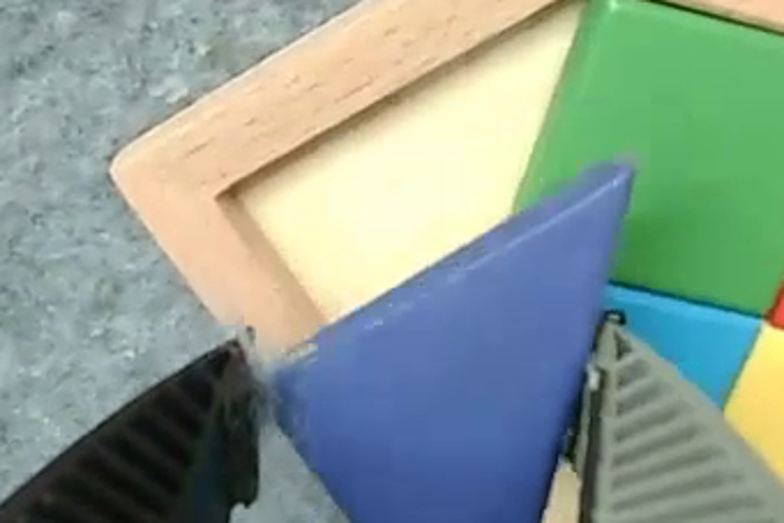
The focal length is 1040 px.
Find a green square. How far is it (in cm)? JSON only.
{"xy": [736, 120], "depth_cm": 12.5}
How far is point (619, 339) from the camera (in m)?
0.119
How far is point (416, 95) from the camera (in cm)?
13.2
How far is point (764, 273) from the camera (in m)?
0.133
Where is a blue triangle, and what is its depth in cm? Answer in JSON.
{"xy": [427, 408], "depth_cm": 11.8}
